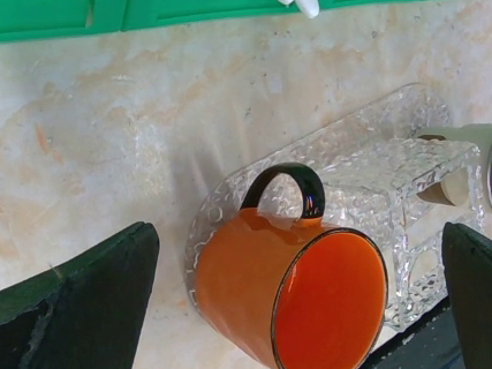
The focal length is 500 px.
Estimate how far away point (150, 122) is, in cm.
28.5
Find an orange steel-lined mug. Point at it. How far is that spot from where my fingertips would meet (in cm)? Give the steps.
Where the fingertips would meet: at (297, 236), depth: about 14.9 cm
Orange steel-lined mug: at (294, 257), depth: about 24.7 cm
Forward = object depth - fingertip depth = 24.7 - 14.9 = 9.8 cm
Right of the fingertips: about -0.1 cm
Down from the fingertips: about 2.3 cm
Straight-line distance = sqrt(forward^2 + right^2 + down^2) = sqrt(9.8^2 + (-0.1)^2 + 2.3^2) = 10.1 cm
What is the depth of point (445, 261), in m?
0.147
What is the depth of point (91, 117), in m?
0.264
